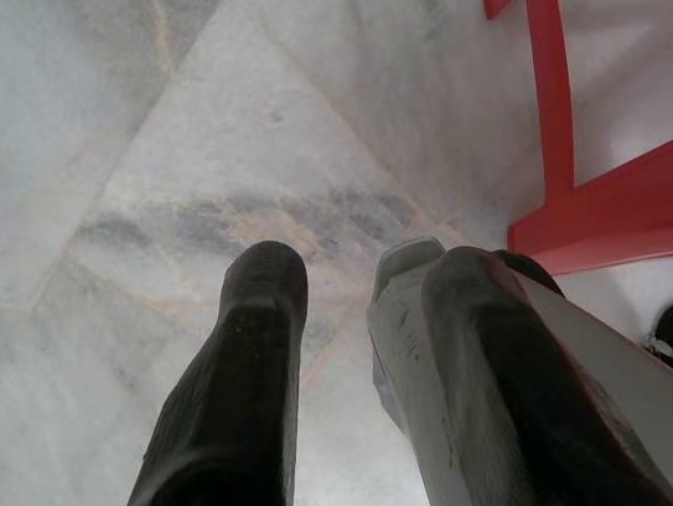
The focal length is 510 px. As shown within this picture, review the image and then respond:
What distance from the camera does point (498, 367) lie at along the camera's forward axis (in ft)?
0.218

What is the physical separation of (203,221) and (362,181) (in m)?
0.180

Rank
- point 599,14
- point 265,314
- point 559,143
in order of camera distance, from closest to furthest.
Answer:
point 265,314, point 559,143, point 599,14

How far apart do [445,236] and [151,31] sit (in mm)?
397

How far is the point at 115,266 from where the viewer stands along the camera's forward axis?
561mm

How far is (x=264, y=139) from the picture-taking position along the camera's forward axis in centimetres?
54.8

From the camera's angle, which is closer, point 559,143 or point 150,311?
point 559,143

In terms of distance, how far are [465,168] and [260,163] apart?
8.73 inches

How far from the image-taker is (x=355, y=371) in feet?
1.787

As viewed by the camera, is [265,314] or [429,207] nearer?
[265,314]

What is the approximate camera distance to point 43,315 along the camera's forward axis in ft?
1.858

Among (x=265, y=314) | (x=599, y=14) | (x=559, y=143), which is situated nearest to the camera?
(x=265, y=314)

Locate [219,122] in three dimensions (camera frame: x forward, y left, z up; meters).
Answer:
(0.551, 0.128, 0.144)

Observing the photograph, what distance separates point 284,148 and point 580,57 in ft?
1.090

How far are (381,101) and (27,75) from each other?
0.403 m

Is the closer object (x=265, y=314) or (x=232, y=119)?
(x=265, y=314)

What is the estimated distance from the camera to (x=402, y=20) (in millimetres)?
538

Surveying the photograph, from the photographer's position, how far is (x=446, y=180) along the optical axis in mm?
538

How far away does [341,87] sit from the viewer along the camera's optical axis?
543 mm

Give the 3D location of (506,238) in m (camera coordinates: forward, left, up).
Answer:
(0.535, -0.182, 0.015)

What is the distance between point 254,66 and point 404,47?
0.540 ft

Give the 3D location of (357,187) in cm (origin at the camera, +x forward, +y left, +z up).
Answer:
(54.4, -2.3, 7.0)

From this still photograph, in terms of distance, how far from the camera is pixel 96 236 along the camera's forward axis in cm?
56.2
